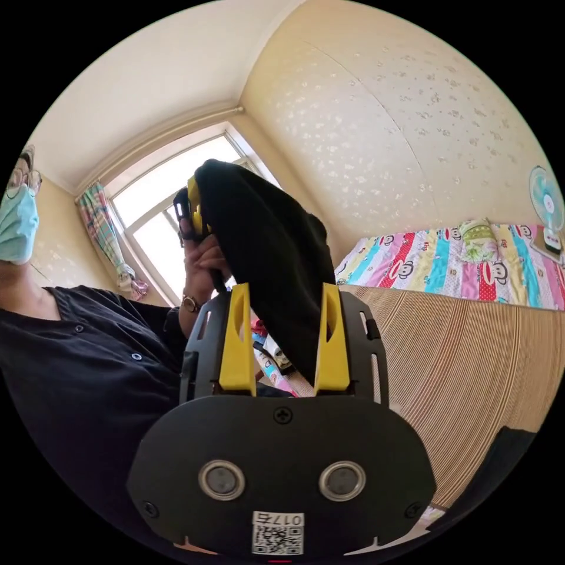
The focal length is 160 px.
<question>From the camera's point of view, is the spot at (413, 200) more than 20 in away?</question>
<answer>Yep</answer>
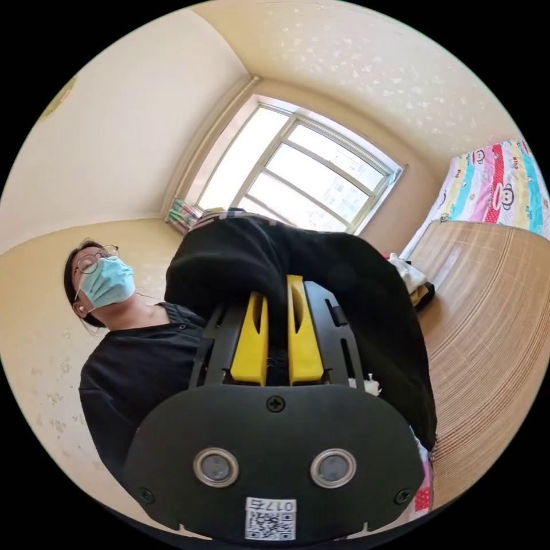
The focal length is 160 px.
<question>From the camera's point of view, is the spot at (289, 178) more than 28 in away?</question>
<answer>Yep</answer>
